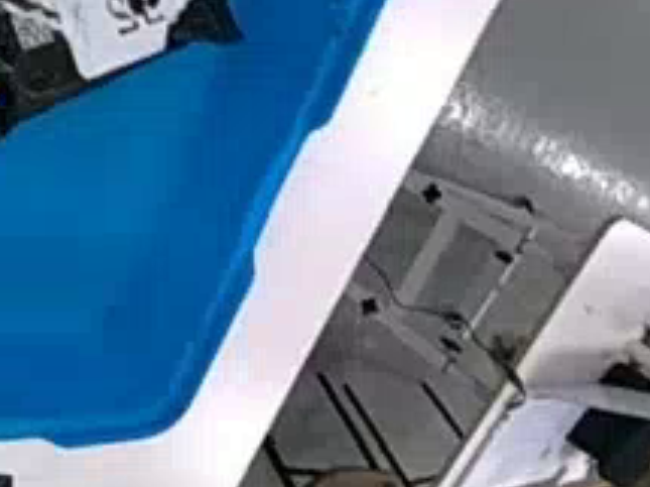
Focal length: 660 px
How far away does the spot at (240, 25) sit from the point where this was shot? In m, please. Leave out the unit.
0.351
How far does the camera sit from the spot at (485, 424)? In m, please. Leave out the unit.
1.117
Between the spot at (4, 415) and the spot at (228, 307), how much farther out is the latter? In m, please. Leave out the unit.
0.052
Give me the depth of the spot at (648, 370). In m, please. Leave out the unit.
1.376
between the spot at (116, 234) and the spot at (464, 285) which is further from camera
spot at (464, 285)
